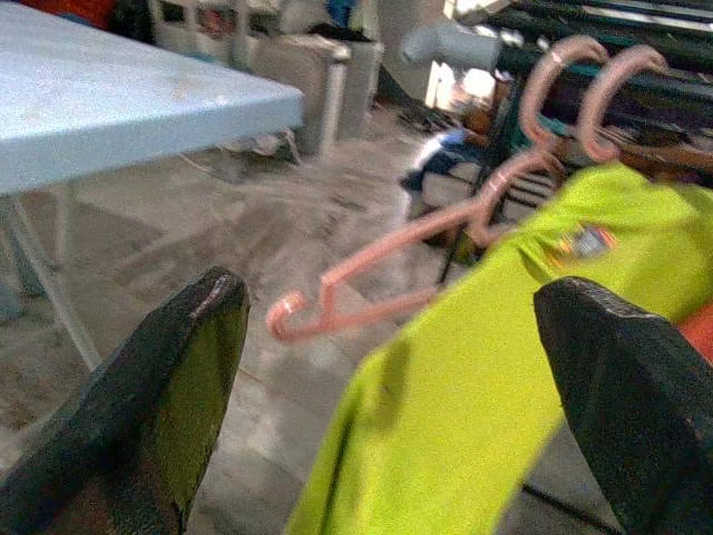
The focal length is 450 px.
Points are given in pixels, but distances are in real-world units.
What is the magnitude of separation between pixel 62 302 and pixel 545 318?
2.926 feet

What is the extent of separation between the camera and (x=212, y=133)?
0.470 metres

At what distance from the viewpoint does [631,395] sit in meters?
0.069

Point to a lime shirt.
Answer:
(468, 390)

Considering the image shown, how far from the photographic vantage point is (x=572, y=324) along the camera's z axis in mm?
86

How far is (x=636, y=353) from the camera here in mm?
68

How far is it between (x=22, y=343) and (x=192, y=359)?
1208 millimetres

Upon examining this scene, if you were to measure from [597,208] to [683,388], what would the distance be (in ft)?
0.832

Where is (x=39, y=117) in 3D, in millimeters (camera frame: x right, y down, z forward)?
(-251, -114, 362)

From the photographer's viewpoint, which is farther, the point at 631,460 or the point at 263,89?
the point at 263,89

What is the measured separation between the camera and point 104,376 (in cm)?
6.2

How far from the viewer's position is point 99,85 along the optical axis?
18.52 inches

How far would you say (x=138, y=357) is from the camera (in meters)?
0.065

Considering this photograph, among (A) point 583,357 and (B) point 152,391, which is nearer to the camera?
(B) point 152,391

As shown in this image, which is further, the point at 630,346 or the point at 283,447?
the point at 283,447

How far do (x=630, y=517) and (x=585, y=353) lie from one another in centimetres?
2.6

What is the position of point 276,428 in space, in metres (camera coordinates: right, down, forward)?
(-0.162, 0.349, 0.943)

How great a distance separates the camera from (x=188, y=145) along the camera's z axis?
1.479ft
